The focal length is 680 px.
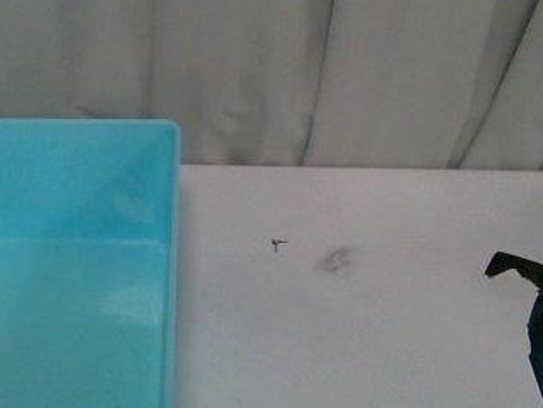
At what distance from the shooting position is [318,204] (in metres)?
0.575

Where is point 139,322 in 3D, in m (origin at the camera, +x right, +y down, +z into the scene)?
(-0.086, 0.077, 0.442)

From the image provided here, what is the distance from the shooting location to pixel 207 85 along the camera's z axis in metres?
0.546

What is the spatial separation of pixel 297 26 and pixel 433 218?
19.2 cm

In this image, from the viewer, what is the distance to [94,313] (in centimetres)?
44.5

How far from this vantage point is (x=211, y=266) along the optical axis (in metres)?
0.502

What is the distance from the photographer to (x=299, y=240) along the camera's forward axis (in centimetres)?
53.6

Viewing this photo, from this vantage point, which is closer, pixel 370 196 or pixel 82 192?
pixel 82 192

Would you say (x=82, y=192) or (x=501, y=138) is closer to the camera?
(x=82, y=192)

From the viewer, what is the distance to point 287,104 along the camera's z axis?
0.568 meters

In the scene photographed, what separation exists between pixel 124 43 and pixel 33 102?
0.095 metres

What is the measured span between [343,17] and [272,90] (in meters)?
0.085

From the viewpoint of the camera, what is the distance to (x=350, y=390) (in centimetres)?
42.5

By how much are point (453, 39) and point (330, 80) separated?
98mm

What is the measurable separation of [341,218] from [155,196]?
0.160 meters

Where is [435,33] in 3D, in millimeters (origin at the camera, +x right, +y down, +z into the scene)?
(124, -131, 528)

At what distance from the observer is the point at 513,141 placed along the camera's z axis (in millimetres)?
620

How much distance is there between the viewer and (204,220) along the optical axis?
545 mm

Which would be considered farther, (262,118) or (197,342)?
(262,118)

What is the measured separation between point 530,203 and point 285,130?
21.4 centimetres

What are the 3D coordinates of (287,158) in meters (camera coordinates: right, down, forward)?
(0.013, -0.041, 0.612)
